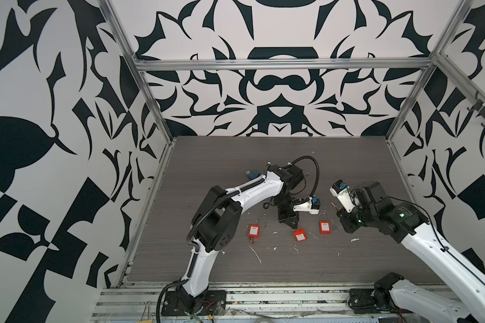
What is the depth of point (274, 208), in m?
0.795
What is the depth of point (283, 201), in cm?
76.6
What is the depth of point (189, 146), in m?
1.228
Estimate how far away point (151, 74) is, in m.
1.019
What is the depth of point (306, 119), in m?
1.215
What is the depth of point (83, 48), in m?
0.714
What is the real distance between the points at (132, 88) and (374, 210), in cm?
105.0
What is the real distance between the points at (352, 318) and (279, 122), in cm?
88.4
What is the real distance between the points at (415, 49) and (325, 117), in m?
0.460
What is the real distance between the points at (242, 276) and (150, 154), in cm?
72.3
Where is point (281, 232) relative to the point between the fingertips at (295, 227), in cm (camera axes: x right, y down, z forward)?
-4.7, 3.3, 5.7
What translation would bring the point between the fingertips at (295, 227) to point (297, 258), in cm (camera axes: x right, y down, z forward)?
0.8, 11.0, -0.5
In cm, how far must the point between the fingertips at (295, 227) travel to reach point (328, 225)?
14.4
